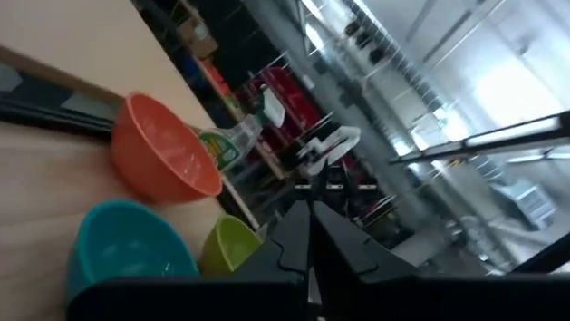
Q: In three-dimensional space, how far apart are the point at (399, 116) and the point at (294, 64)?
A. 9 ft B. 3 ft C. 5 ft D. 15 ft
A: C.
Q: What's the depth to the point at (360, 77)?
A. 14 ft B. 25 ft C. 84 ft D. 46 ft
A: A.
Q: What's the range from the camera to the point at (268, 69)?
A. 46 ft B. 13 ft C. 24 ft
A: B.
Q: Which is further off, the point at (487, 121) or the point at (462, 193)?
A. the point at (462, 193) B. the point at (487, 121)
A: A.
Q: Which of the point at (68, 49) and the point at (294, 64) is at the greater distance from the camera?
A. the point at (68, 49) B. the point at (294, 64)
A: B.
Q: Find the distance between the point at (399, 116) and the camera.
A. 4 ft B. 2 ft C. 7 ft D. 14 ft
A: D.
